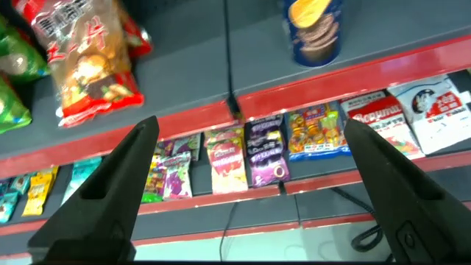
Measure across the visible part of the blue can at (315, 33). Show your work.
True size ≈ 5.7 cm
Endpoints: (289, 33), (339, 33)
Size in the image = 339 - 289 = 50 px
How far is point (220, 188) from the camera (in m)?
0.737
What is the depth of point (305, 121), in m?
0.700
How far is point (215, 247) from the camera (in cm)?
109.7
